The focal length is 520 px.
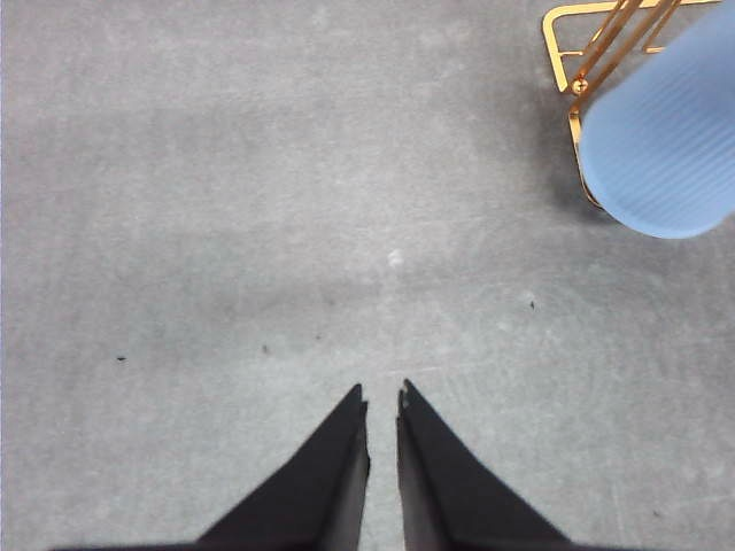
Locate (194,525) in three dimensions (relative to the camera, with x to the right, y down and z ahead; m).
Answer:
(-0.092, 0.123, 0.257)

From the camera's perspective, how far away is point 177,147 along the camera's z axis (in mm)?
299

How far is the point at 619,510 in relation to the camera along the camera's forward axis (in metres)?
0.27

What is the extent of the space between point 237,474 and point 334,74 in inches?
9.12

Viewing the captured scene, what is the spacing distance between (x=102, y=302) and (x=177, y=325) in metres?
0.04

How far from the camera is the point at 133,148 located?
297mm

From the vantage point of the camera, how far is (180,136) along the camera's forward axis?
301mm

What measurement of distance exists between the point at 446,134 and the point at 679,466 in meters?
0.22

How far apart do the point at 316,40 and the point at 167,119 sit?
0.331 ft

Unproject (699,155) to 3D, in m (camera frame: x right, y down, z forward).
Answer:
(0.128, -0.048, 0.211)

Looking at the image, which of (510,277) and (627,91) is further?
(510,277)

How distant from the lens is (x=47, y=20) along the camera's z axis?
0.31m

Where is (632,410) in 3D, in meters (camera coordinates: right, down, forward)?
(0.134, 0.073, 0.281)

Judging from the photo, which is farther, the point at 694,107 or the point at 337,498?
the point at 694,107

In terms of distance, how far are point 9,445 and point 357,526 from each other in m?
0.24

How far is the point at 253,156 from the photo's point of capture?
30.0cm

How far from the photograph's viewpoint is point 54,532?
0.827 feet

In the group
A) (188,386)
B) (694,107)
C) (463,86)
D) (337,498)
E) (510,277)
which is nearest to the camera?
(337,498)

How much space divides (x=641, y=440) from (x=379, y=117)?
0.756 ft

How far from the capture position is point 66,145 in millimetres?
296

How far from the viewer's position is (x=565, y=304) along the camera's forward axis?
29.2 centimetres

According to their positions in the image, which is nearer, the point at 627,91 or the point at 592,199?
the point at 627,91

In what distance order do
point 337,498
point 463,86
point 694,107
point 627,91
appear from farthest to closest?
point 463,86
point 627,91
point 694,107
point 337,498
